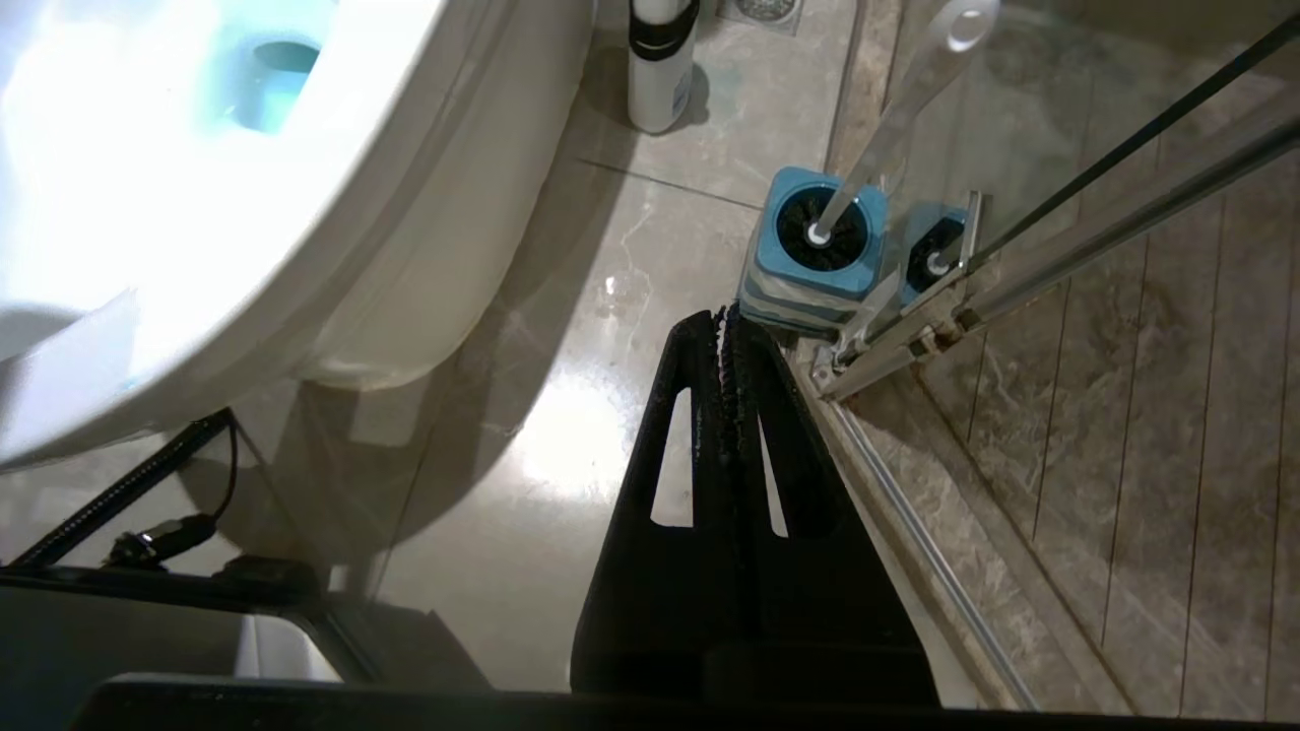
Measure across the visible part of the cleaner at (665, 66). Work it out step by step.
Real size ≈ 6.2 cm
Edge pixels: (629, 66), (692, 66)
Size in pixels = 692 − 629 = 63 px
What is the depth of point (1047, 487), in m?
0.623
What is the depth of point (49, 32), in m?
0.428
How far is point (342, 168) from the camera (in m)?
0.298
